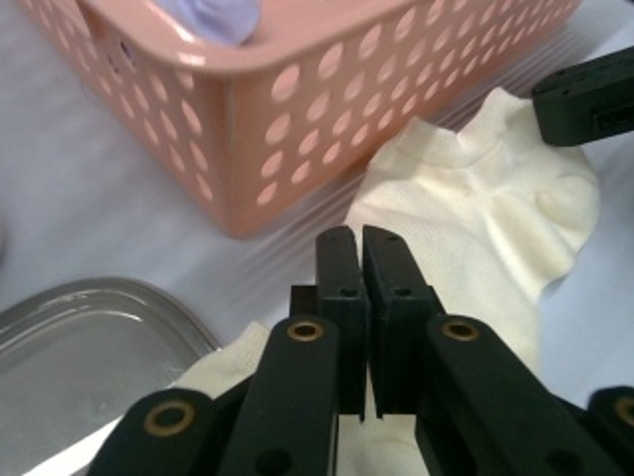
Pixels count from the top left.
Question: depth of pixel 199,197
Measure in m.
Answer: 0.150 m.

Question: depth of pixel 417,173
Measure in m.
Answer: 0.167 m.

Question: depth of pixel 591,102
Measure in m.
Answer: 0.154 m.

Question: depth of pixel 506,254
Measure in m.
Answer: 0.163 m.

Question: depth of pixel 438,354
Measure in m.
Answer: 0.066 m.

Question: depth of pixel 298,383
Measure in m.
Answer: 0.060 m.

